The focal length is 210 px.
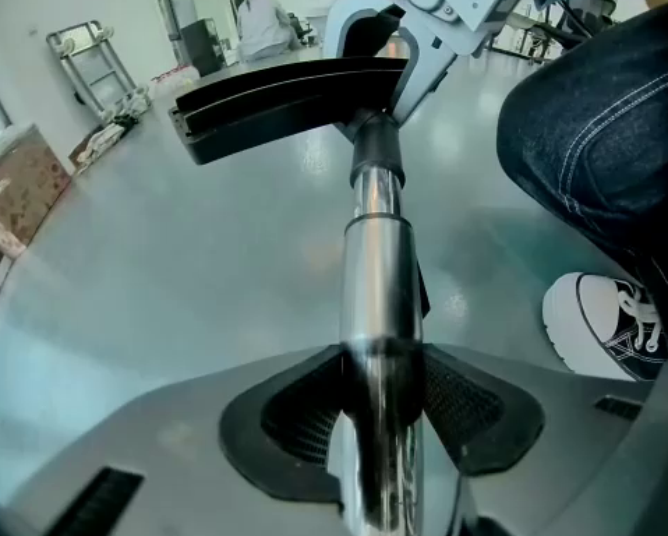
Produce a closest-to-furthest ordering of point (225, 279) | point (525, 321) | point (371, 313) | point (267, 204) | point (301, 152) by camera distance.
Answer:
1. point (371, 313)
2. point (525, 321)
3. point (225, 279)
4. point (267, 204)
5. point (301, 152)

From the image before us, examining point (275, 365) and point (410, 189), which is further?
point (410, 189)

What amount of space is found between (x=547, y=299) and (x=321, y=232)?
25.1cm

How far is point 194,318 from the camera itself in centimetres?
21.6

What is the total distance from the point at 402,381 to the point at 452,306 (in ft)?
0.406

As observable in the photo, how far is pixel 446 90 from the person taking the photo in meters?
0.429

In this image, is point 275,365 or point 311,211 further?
point 311,211

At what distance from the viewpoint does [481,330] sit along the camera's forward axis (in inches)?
6.32

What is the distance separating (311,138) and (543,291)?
16.94 inches

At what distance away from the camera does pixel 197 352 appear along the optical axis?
198mm

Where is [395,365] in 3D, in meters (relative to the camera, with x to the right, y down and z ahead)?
(0.026, 0.044, 0.087)

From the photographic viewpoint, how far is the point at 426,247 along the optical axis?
0.689ft

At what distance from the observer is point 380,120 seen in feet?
0.441

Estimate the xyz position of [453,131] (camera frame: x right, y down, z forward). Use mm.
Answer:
(225, -263, 310)

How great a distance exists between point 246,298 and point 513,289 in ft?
0.911

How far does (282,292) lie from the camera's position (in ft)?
0.704

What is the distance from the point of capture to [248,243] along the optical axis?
0.829 feet
